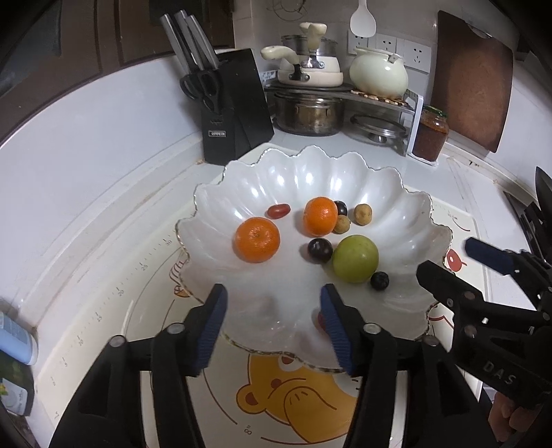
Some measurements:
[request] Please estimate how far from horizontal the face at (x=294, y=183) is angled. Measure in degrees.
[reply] 49
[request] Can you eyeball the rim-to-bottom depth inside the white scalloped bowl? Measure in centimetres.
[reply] 6.1
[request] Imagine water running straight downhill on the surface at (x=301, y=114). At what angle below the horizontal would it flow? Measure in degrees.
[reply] 88
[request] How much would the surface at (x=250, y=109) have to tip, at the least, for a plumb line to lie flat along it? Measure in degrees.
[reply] 0
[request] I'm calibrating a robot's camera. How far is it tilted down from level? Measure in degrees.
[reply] 44
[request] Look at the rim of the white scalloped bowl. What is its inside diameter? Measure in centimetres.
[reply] 26.9
